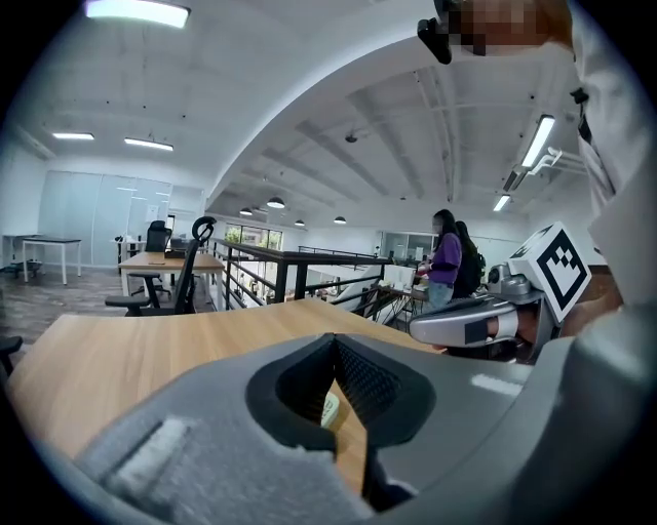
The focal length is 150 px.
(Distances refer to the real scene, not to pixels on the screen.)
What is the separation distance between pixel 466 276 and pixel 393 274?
2.587ft

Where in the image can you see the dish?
(326, 410)

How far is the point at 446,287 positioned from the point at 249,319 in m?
1.41

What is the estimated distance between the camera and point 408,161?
332.5 cm

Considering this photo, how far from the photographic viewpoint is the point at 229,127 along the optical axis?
2.43m

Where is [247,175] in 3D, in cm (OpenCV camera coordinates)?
(-278.4, -281.8, 452.7)

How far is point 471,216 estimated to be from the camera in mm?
4025

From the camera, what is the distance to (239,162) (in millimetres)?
1845

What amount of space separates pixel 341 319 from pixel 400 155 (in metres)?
4.11

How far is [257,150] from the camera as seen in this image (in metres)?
1.55

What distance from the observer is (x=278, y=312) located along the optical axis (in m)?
0.64

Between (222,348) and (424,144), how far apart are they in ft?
13.71

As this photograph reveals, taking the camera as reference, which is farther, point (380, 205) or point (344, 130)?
point (380, 205)

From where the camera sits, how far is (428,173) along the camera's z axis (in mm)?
3575

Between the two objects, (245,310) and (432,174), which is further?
(432,174)

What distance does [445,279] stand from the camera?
3.686 feet

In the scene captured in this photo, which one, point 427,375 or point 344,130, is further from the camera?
point 344,130

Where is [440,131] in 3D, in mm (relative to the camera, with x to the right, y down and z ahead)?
(1978, -2288, 1955)
